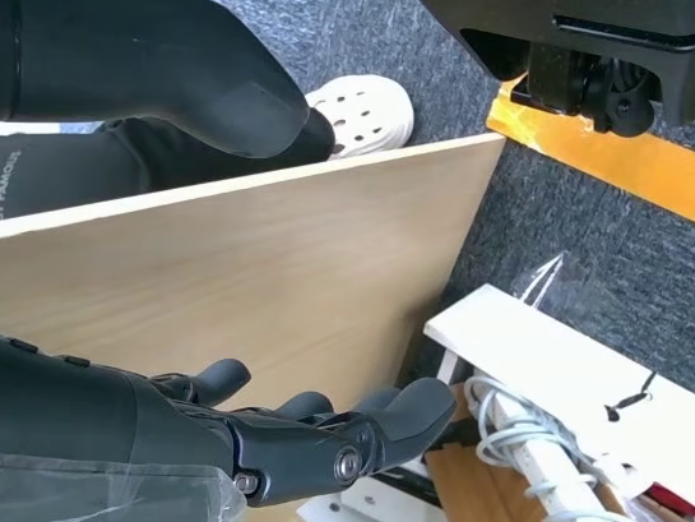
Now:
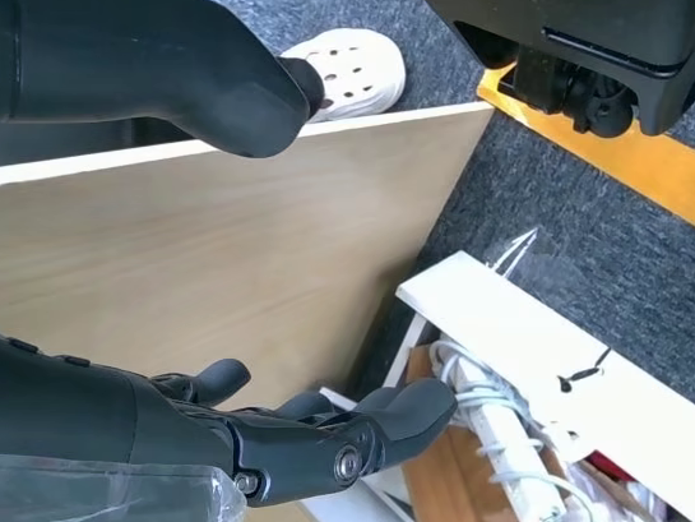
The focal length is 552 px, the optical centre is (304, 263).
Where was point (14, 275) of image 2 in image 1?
[34, 327]
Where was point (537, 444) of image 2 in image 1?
[590, 480]
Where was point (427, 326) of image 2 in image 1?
[459, 362]
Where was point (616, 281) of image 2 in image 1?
[652, 301]
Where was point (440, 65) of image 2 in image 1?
[447, 102]
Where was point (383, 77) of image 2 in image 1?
[391, 118]
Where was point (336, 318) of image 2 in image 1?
[363, 361]
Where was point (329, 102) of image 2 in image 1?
[340, 147]
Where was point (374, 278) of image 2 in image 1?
[399, 318]
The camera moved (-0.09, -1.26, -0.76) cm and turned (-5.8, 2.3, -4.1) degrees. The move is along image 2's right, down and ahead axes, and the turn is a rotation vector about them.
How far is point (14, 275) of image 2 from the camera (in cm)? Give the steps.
Match in image 1: (34, 327)
Lens distortion: small
With the camera's turn undone = (34, 327) rotated by (5.8, -2.3, 4.1) degrees = (5, 251)
Shift in y = 251 - 275 = -24 px
Pixels from centre = 251 - 263 = -12 px
Depth = (focal length * move down - pixels from centre * move ahead) / shift = (552 * (-1.26) - (-12) * (-0.76)) / (-24) = (-695.52 - 9.12) / (-24) = -704.64 / (-24) = 29.4 cm
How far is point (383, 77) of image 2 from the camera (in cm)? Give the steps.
Match in image 1: (391, 118)
Lens distortion: small
With the camera's turn undone = (391, 118) rotated by (5.8, -2.3, 4.1) degrees = (383, 64)
Shift in y = 64 - 77 = -13 px
Pixels from centre = 64 - 263 = -199 px
Depth = (focal length * move down - pixels from centre * move ahead) / shift = (552 * (-1.26) - (-199) * (-0.76)) / (-13) = (-695.52 - 151.24) / (-13) = -846.76 / (-13) = 65.1 cm
